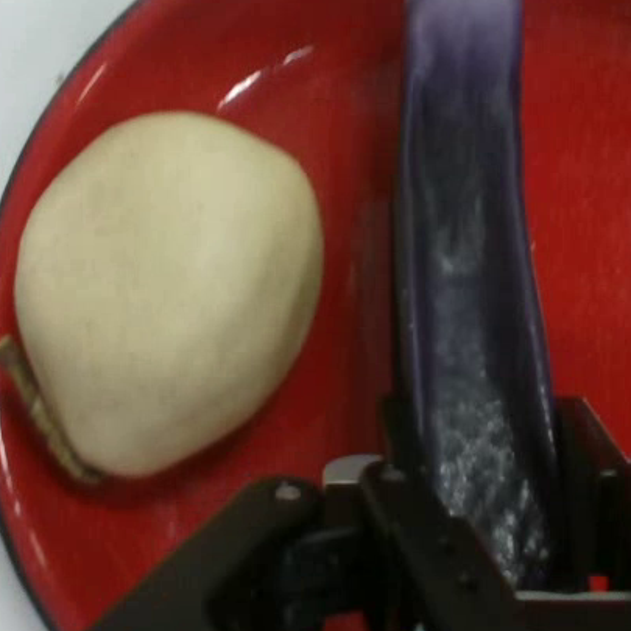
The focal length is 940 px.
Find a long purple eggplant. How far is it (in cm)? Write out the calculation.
Position in the image: (475, 374)
Endpoints: (396, 252), (526, 242)
Size in pixels = sqrt((526 - 396)^2 + (252 - 242)^2) = 130 px
Real size: about 2.6 cm
Distance from the camera = focal length * real size / size in pixels = 940 * 2.6 / 130 = 18.8 cm
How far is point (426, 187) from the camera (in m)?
0.190
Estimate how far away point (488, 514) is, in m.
0.166
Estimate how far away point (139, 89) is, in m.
0.262
